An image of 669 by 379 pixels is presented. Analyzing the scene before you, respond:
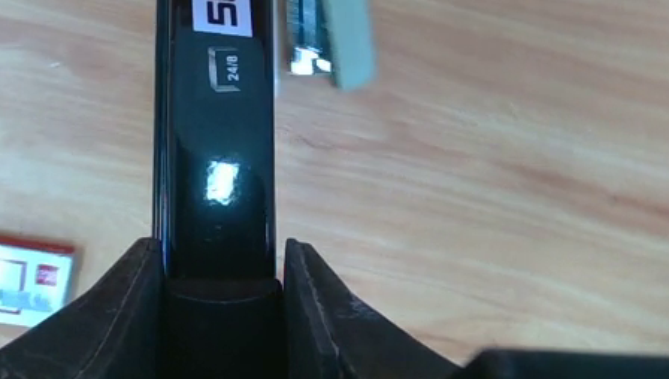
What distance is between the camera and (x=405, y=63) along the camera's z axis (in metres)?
0.30

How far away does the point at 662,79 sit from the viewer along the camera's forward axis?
324 mm

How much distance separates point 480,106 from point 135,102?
6.24 inches

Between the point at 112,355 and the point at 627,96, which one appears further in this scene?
the point at 627,96

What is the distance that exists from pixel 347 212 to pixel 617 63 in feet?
0.46

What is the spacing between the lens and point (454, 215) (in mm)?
322

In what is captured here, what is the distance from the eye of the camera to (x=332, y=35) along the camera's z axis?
0.26 meters

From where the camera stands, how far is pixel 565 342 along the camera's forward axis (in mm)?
351

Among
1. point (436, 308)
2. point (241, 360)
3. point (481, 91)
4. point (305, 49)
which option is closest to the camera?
point (241, 360)

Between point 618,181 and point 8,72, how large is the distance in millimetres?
291

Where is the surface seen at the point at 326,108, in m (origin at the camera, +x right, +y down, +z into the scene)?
(-0.005, -0.037, 0.297)

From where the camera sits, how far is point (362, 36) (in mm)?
264

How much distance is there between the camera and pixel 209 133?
137 millimetres

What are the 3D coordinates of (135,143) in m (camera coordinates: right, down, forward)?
(-0.091, -0.021, 0.284)

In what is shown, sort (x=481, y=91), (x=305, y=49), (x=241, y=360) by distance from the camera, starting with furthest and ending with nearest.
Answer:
(x=481, y=91), (x=305, y=49), (x=241, y=360)

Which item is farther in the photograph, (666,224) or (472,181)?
(666,224)

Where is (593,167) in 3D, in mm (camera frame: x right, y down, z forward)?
(120, -11, 329)

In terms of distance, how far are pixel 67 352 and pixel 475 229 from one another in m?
0.27

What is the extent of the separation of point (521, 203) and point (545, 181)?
0.60 inches

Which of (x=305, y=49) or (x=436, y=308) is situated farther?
(x=436, y=308)

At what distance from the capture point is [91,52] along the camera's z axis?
27.0cm

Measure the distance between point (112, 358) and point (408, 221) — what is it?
25.1 cm

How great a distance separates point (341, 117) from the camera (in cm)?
29.9
